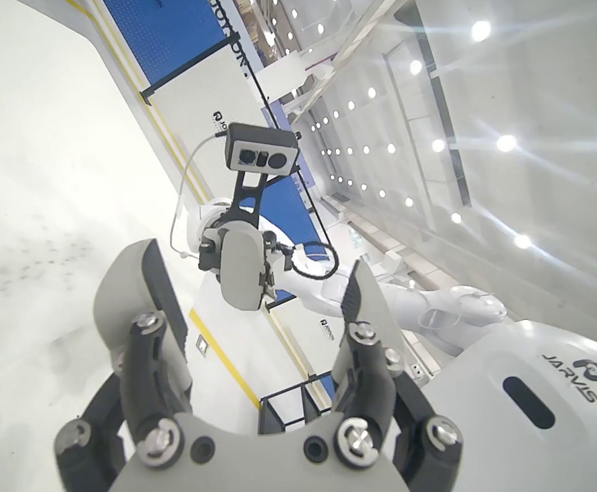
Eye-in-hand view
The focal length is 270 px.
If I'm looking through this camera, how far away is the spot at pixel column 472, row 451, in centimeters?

About 31.7 centimeters.

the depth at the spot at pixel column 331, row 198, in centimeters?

About 816.6 centimeters.

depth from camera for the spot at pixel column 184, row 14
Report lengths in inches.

About 99.1 inches.

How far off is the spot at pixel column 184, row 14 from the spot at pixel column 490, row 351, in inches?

About 137.4 inches.

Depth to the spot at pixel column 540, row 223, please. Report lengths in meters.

About 5.435 meters.

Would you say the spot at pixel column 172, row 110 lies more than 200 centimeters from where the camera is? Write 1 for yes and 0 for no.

1

